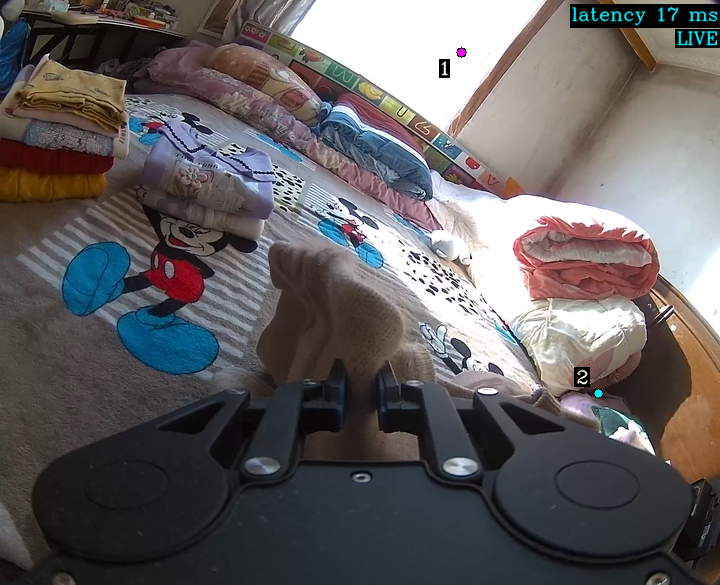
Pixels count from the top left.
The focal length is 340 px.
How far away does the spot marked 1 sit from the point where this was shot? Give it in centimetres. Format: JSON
{"result_cm": 141.7}
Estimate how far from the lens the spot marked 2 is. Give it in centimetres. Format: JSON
{"result_cm": 83.5}
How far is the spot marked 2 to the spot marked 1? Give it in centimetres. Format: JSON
{"result_cm": 172.0}
